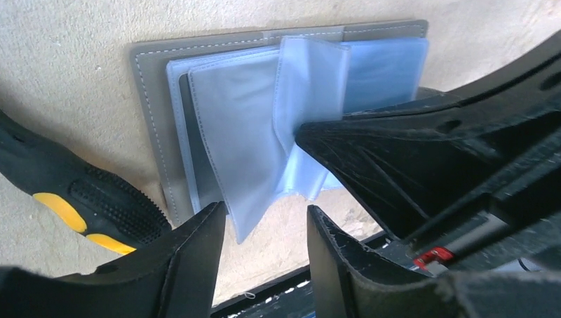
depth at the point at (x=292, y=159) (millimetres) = 178
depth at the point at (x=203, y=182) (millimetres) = 168
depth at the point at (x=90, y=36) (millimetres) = 114
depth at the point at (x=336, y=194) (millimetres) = 230
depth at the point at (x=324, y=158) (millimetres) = 162
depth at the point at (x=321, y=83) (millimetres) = 152
